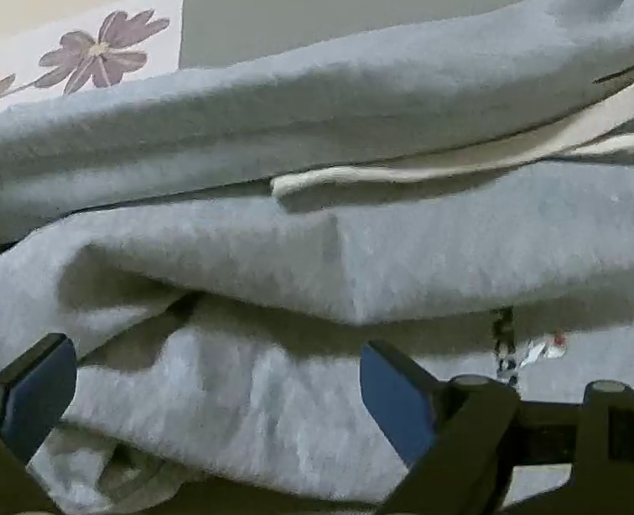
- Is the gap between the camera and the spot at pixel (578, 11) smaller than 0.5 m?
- yes
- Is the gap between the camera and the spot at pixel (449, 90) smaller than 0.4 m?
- yes
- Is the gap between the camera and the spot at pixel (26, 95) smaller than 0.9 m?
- yes
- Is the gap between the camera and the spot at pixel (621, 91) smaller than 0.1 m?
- no
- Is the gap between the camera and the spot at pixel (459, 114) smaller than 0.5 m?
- yes
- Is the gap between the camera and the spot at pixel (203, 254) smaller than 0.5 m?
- yes
